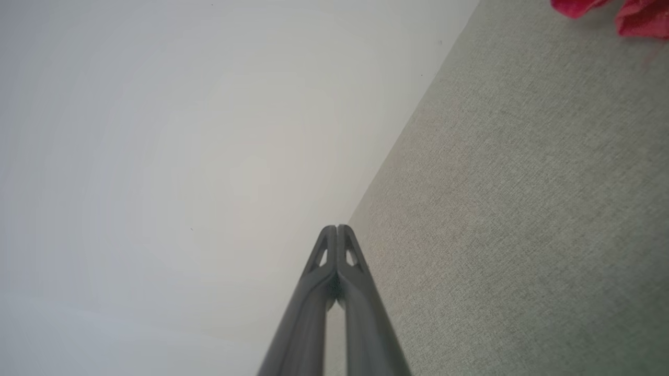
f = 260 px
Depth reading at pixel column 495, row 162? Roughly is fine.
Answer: 193 millimetres
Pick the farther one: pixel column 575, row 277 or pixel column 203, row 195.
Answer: pixel column 203, row 195
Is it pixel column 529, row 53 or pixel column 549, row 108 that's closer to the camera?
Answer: pixel column 549, row 108
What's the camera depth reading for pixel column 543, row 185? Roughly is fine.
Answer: 154 millimetres
